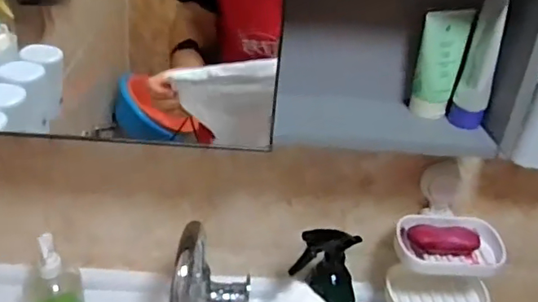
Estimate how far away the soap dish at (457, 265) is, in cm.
73.4
